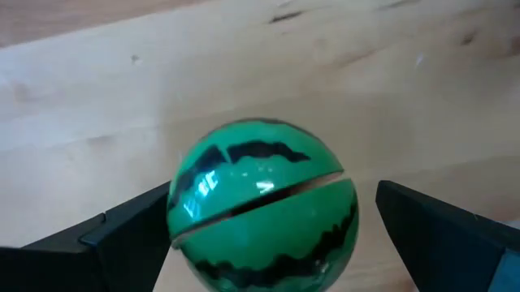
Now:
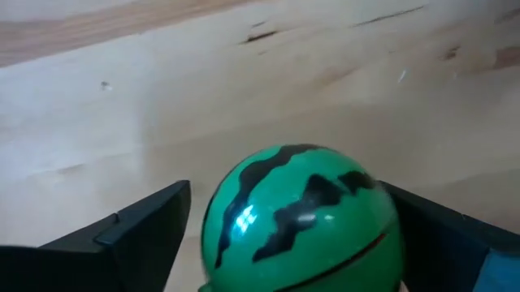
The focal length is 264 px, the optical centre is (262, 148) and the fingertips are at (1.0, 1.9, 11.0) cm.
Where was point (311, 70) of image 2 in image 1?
[331, 52]
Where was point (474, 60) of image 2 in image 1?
[490, 46]
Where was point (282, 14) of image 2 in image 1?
out of view
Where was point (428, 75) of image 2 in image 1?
[444, 60]
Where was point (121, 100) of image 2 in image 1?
[148, 75]
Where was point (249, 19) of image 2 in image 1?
[275, 1]
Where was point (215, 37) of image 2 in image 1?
[242, 16]
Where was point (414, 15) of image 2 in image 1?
[434, 1]
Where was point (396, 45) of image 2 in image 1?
[415, 30]
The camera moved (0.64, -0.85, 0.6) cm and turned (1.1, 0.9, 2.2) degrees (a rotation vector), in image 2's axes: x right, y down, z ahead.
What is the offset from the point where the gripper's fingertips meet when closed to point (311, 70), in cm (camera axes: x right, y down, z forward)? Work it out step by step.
In image 1: (331, 52)
Lens distortion: small, but the parallax is too slight for a reliable depth
Estimated depth ~ 10.9 cm
Right of the camera = (x - centre x) * depth / focal length = (311 - 262) * 10.9 / 264 = 2.0 cm
Down from the camera = (y - centre y) * depth / focal length = (70 - 148) * 10.9 / 264 = -3.2 cm
Offset = (right, down, depth) - fingertips = (2.0, -3.2, 10.9) - (1.0, 1.9, 11.0) = (1.0, -5.1, -0.1) cm
Between the fingers? no
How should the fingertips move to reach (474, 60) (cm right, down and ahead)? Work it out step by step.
In image 1: (490, 46)
Lens distortion: small
Corrected for the turn = (490, 46) rotated by (-1.1, -0.9, -2.2) degrees = (477, 45)
Parallax in y = 45 - 60 = -15 px
Pixels from centre = 45 - 148 = -103 px
Depth = (focal length * move down - pixels from centre * move ahead) / parallax = (264 * (-0.85) - (-103) * 0.6) / (-15) = (-224.4 - (-61.8)) / (-15) = -162.6 / (-15) = 10.8 cm
Right of the camera ~ 8.8 cm
Down from the camera ~ -3.7 cm
Offset = (right, down, depth) - fingertips = (8.8, -3.7, 10.8) - (1.0, 1.9, 11.0) = (7.8, -5.6, -0.2) cm
Between the fingers? no
